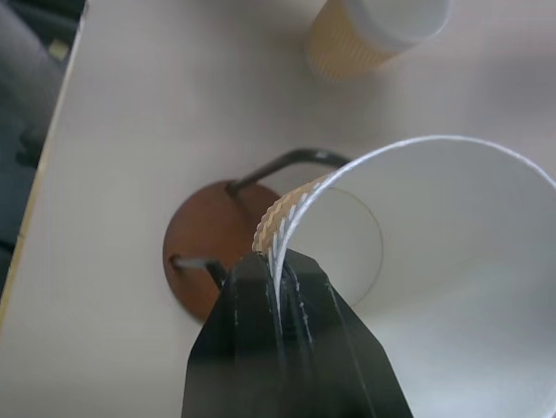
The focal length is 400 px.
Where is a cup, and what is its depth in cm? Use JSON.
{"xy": [365, 25], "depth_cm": 25.4}
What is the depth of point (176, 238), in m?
0.271
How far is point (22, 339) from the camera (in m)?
0.248
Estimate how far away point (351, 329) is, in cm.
6.5
